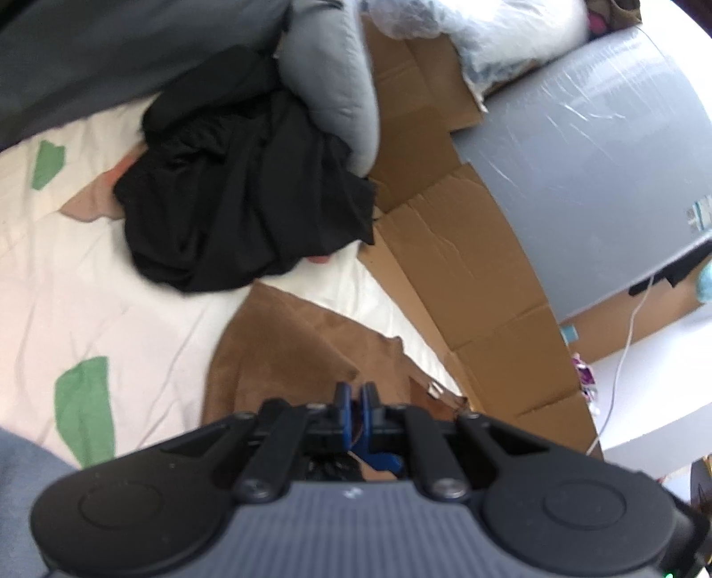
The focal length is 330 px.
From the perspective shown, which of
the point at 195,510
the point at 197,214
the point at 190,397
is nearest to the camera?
the point at 195,510

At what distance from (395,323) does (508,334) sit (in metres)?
0.27

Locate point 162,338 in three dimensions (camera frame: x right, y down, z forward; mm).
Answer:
(-141, 17, 218)

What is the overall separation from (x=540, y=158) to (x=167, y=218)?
56.5 cm

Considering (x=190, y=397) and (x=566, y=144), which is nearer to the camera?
(x=190, y=397)

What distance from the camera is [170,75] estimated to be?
215 millimetres

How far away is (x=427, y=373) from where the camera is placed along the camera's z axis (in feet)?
1.61

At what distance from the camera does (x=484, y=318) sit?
0.60 m

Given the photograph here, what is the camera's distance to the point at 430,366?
0.51 metres

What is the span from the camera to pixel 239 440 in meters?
0.08

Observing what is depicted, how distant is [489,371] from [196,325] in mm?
569

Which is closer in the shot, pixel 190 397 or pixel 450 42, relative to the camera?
pixel 190 397

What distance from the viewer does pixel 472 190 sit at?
1.703 ft

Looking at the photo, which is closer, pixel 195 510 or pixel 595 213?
pixel 195 510

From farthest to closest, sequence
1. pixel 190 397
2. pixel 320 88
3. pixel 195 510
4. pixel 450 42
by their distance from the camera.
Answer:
1. pixel 450 42
2. pixel 320 88
3. pixel 190 397
4. pixel 195 510

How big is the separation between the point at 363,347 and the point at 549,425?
1.689 ft

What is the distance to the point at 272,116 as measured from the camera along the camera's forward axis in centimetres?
28.0

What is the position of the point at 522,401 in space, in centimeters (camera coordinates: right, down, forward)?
(36.0, 18.1, 61.7)

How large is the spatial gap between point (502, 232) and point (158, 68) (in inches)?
21.95

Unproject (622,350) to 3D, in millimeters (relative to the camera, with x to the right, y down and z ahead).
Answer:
(823, 105, 751)

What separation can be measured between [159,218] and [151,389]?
12.9 cm

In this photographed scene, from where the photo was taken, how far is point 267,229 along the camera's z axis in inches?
10.82

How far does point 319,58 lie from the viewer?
256 mm
